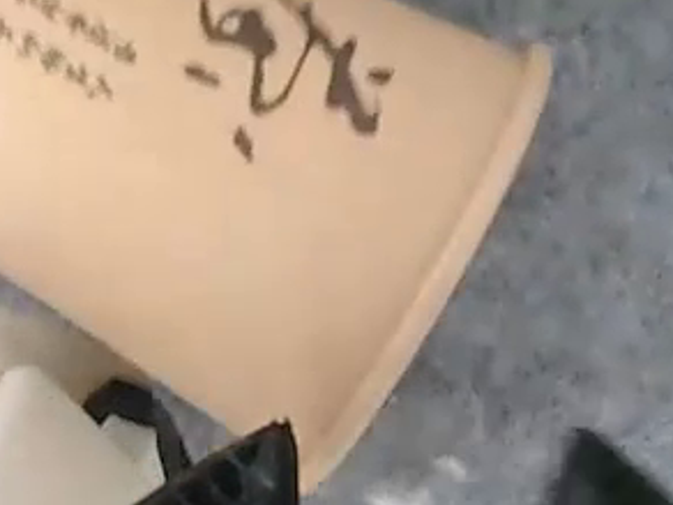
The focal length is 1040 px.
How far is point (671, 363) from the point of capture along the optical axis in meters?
0.205

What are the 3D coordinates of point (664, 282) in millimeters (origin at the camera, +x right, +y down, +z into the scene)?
(62, 6, 198)

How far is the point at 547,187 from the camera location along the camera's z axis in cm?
19.1

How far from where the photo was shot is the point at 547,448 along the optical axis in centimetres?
21.3

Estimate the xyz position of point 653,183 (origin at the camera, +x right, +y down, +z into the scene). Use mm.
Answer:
(57, -12, 190)

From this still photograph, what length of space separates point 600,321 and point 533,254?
2.0 cm

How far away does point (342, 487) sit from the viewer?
217 millimetres

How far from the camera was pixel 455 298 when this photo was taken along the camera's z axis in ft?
0.656

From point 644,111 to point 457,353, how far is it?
2.26 inches

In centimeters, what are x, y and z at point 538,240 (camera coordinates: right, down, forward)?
(3.8, -0.2, 19.5)

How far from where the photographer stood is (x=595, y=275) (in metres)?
0.197

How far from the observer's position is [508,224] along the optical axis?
19.3cm

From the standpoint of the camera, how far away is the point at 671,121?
0.185m

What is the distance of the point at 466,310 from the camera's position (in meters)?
0.201
